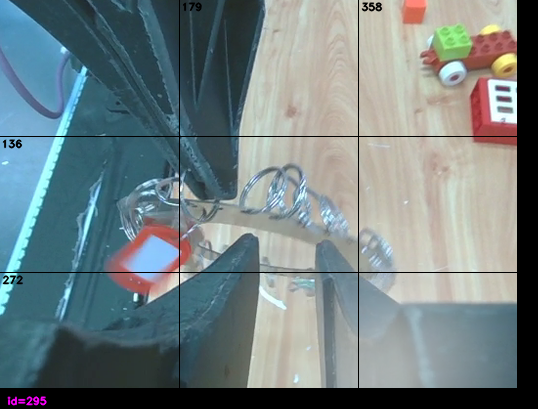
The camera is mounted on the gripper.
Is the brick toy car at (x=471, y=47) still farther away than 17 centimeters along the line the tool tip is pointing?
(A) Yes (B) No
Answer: A
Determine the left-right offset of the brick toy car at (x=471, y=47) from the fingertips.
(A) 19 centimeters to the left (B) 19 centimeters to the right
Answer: B
